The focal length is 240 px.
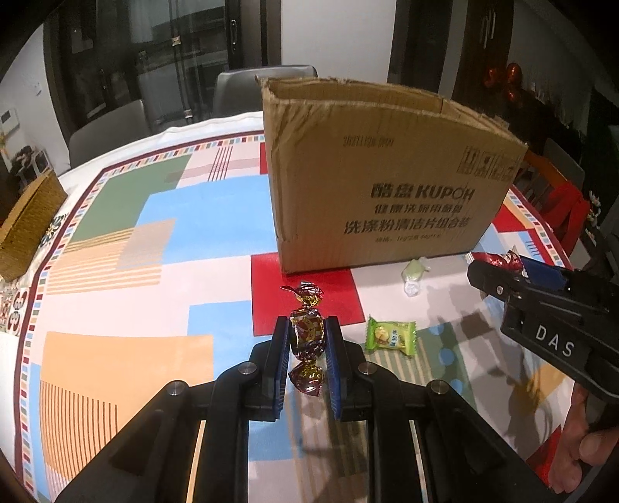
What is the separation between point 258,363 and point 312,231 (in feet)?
0.387

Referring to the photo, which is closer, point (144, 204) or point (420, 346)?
point (420, 346)

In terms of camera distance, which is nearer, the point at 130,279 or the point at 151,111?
the point at 130,279

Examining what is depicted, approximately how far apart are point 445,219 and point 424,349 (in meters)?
0.118

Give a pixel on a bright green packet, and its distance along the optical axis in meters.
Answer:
(391,335), 0.175 meters

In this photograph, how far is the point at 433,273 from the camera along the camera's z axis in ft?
0.752

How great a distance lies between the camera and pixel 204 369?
6.61 inches

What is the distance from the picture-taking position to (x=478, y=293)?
214mm

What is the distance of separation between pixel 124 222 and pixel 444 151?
0.393 metres

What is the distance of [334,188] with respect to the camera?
15.0 cm

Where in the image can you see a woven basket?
[27,221]

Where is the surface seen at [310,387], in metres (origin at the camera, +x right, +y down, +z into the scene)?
(0.002, 0.061, 0.105)

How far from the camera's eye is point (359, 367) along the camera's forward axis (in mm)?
75

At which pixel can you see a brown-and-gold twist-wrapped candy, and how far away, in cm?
(306, 336), 10.9 cm

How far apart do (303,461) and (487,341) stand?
7.98 inches

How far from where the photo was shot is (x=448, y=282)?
0.222 metres

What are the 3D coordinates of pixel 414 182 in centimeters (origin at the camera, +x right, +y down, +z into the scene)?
(7.7, -5.8, 15.3)

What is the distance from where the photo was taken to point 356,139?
0.407ft

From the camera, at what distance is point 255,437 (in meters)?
0.139

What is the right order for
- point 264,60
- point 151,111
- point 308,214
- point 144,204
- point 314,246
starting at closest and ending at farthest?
point 308,214
point 314,246
point 144,204
point 264,60
point 151,111

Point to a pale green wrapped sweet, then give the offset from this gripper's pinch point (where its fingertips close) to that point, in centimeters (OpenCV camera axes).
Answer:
[415,271], offset (10.8, -2.6, 8.8)
